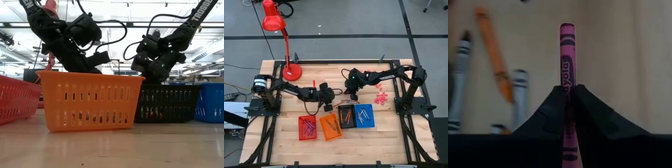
Input: Check whether the magenta crayon located at column 567, row 51 sits less than 40 millimeters away from the jaw tips. (Y/N)
Output: Y.
